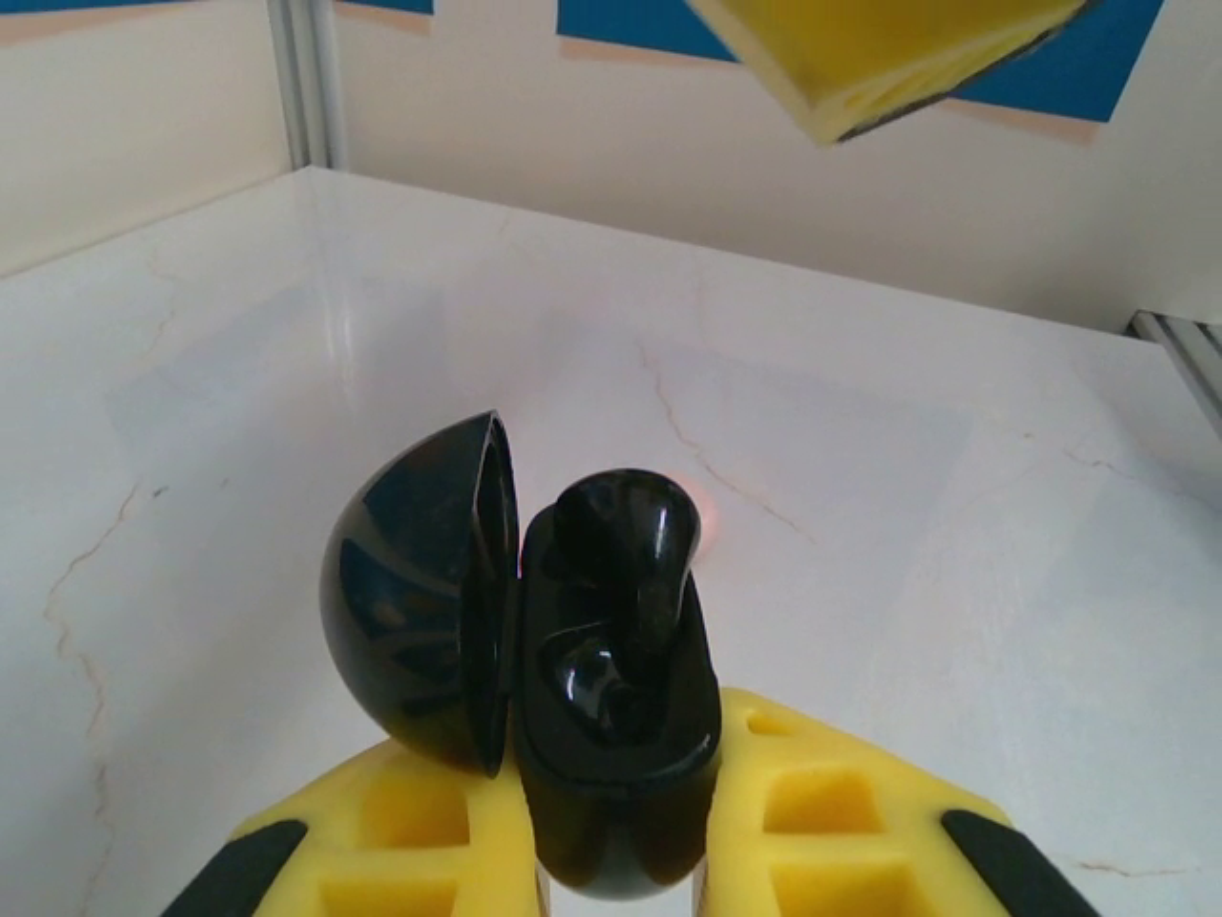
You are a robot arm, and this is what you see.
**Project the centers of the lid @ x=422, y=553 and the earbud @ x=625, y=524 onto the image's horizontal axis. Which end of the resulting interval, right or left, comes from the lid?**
Left.

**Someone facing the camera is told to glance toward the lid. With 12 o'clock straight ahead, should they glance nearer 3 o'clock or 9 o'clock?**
3 o'clock.

